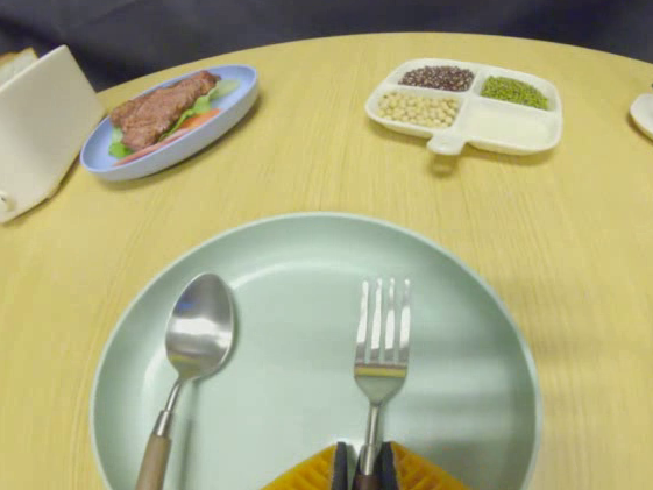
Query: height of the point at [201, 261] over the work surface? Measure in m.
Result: 0.023 meters
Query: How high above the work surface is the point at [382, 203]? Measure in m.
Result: 0.000 meters
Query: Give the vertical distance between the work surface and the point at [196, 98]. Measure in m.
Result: 0.020 meters
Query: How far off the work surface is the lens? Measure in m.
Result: 0.166 meters
